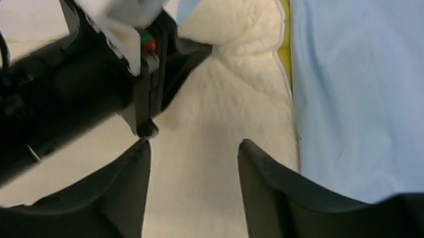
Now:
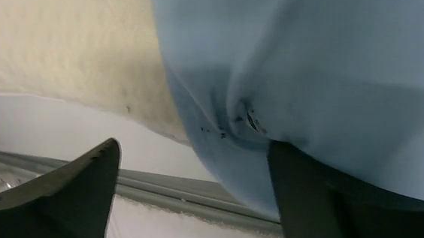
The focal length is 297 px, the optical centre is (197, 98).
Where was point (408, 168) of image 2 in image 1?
out of view
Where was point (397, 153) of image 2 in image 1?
out of view
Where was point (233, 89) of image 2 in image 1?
out of view
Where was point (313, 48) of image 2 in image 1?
out of view
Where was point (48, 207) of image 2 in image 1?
on the gripper
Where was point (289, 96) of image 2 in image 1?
out of view
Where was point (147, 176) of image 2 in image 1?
out of view
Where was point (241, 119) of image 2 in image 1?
out of view
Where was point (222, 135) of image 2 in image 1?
out of view
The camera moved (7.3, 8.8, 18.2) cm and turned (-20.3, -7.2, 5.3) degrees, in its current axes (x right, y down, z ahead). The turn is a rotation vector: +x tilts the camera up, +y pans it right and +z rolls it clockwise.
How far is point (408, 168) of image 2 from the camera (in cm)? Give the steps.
Same point in image 1: out of view, so can't triangulate
Depth ≈ 11.6 cm
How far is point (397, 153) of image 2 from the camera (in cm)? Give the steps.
Same point in image 1: out of view, so can't triangulate
Depth ≈ 11.6 cm
